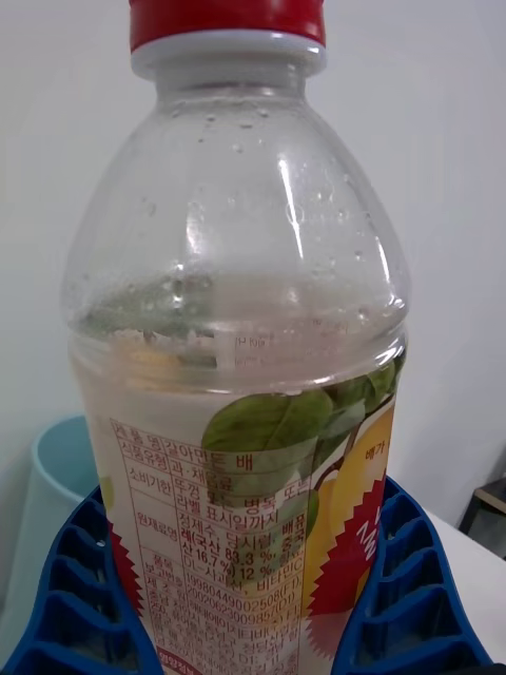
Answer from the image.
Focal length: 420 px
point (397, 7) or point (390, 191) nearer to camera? Looking at point (397, 7) and point (390, 191), what sits nearer the lens is point (397, 7).
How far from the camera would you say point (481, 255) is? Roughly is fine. The distance from the camera to point (481, 255) comes out to 82 centimeters.
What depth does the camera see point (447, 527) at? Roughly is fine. Point (447, 527) lies at roughly 89 centimeters from the camera.
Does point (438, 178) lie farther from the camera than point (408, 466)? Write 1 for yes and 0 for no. 0
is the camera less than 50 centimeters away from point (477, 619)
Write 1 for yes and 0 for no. 0
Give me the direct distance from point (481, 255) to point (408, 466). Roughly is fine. The distance separating point (481, 255) and point (408, 466) is roughly 48 centimeters.
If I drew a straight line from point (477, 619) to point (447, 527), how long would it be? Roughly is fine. The estimated distance from point (447, 527) to point (477, 619) is 28 centimeters.
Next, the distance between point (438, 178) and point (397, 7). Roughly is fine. The estimated distance from point (397, 7) to point (438, 178) is 25 centimeters.
